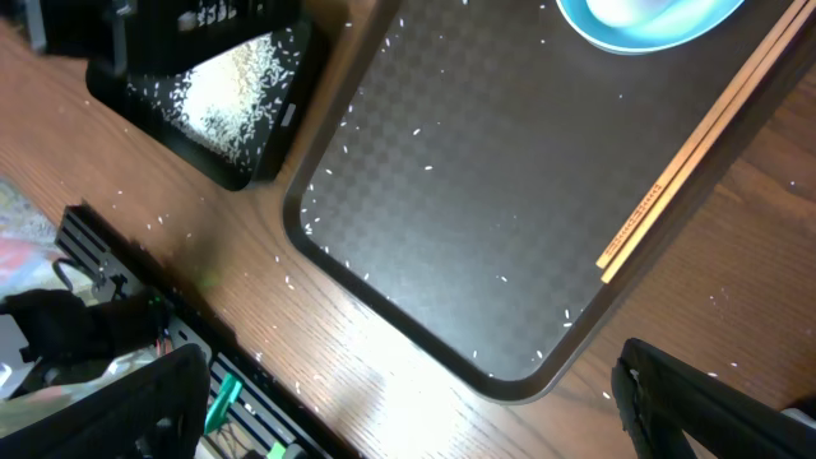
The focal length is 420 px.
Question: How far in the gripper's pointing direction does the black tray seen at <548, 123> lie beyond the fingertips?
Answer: 26.2 cm from the fingertips.

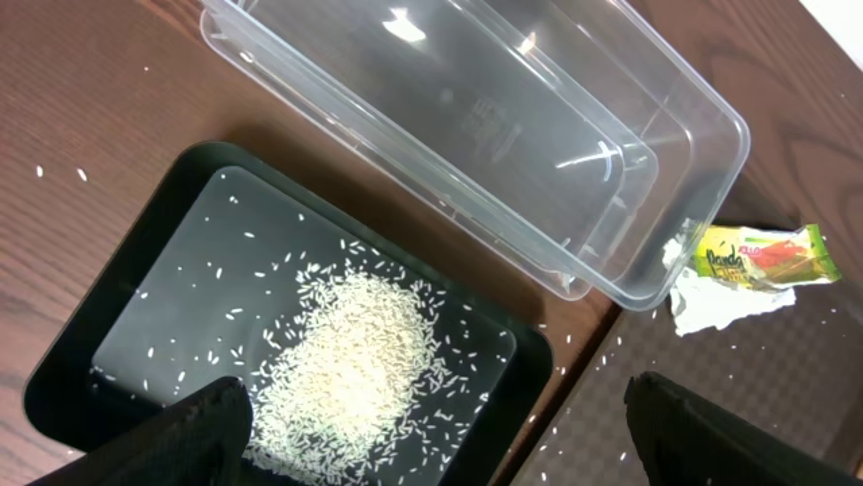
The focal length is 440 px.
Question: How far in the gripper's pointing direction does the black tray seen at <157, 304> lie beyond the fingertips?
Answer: 15.6 cm from the fingertips.

